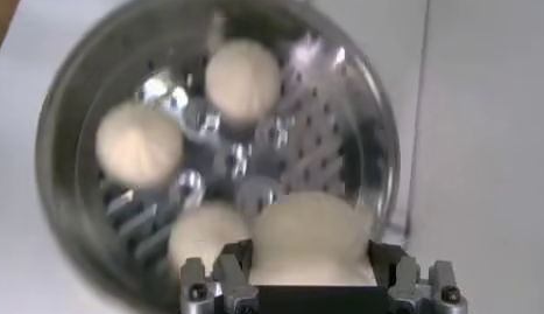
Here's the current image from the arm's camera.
Compared to the spot at pixel <268, 257>, how much farther from the lens is the spot at pixel <13, 215>? I need it in cm. Answer in JSON.

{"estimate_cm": 25.6}

Taking the spot at pixel <287, 255> as the closer one, how much farther is the pot at <374, 118>? I need it in cm. Answer in JSON.

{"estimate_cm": 14.7}

From the camera, how far is the spot at pixel <54, 54>? I need it in cm. Answer in JSON.

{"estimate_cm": 53.1}

What's the z-distance of the spot at pixel <16, 121> from the camera? I need it in cm. Answer in JSON.

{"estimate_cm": 50.5}

Measure the straight-line distance from the pot at <374, 118> to the spot at pixel <146, 190>. I need it in cm. Answer in JSON.

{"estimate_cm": 23.0}

At what distance from the camera does the spot at pixel <393, 171> appear? I need it in cm. Answer in JSON.

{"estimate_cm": 34.0}

